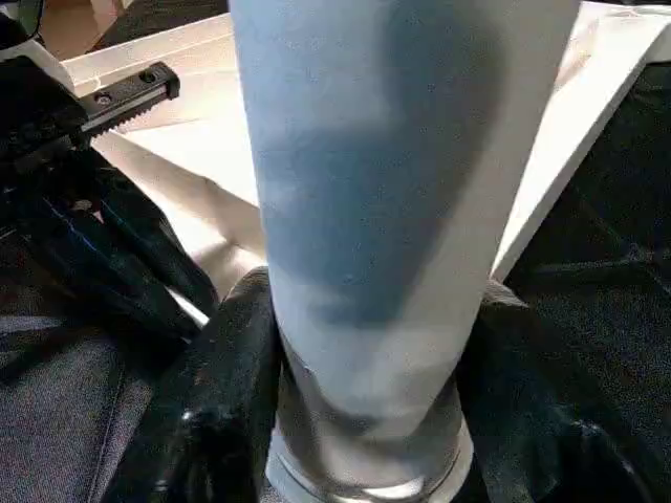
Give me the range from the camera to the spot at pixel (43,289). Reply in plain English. It's roughly 8.9 inches from the lens.
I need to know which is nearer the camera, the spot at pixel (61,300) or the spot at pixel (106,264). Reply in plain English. The spot at pixel (106,264), I think.
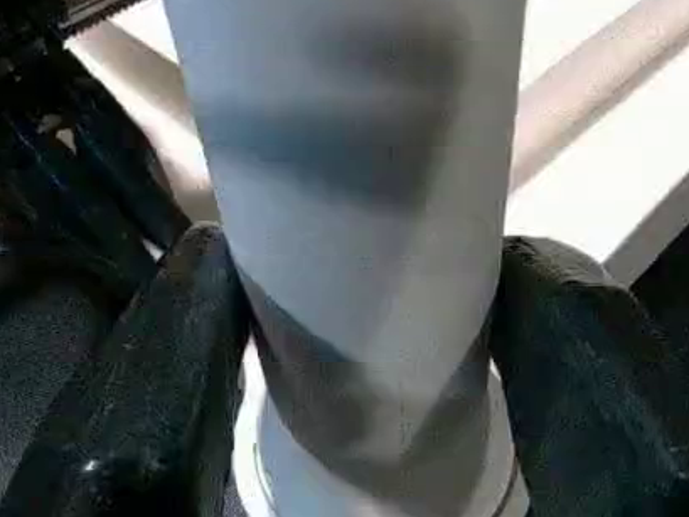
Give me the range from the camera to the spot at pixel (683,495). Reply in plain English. It's roughly 2.5 inches from the lens.
